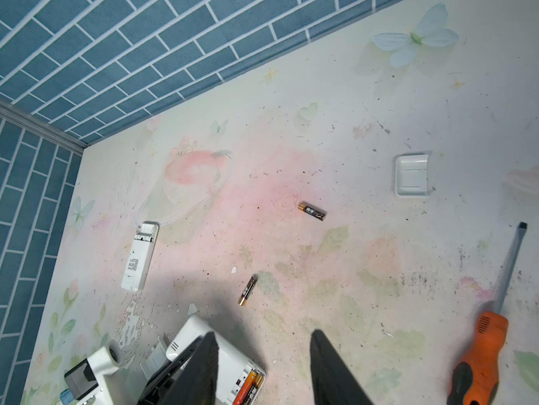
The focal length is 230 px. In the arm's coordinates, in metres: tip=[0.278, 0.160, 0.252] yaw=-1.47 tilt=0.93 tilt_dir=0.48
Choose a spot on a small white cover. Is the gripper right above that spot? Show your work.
Small white cover: pixel (412, 174)
Spot straight below the gripper: (340, 318)
Offset right in the picture ~ 0.115 m
Offset up in the picture ~ 0.166 m
Picture right, in the arm's axes = (cos(yaw), sin(yaw)) = (cos(-1.47), sin(-1.47)) = (0.101, -0.995)
Picture up, in the arm's axes = (-sin(yaw), cos(yaw)) = (0.995, 0.101)
Move = offset right * picture right + offset up * picture up = 0.115 * (0.101, -0.995) + 0.166 * (0.995, 0.101) = (0.177, -0.098) m
New position = tip + move = (0.278, 0.160) + (0.177, -0.098) = (0.455, 0.062) m
Length of the move = sqrt(0.177**2 + (-0.098)**2) = 0.202 m
Lined up (within 0.02 m)? 0.202 >= 0.02, so no
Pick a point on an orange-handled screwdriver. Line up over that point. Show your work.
Orange-handled screwdriver: pixel (480, 350)
Spot straight below the gripper: (340, 318)
Offset right in the picture ~ 0.131 m
Offset up in the picture ~ -0.025 m
Picture right, in the arm's axes = (cos(yaw), sin(yaw)) = (cos(-1.47), sin(-1.47)) = (0.101, -0.995)
Picture up, in the arm's axes = (-sin(yaw), cos(yaw)) = (0.995, 0.101)
Move = offset right * picture right + offset up * picture up = 0.131 * (0.101, -0.995) + (-0.025) * (0.995, 0.101) = (-0.012, -0.133) m
New position = tip + move = (0.278, 0.160) + (-0.012, -0.133) = (0.266, 0.027) m
Length of the move = sqrt((-0.012)**2 + (-0.133)**2) = 0.134 m
Lined up before the move (within 0.02 m)? 0.134 >= 0.02, so no
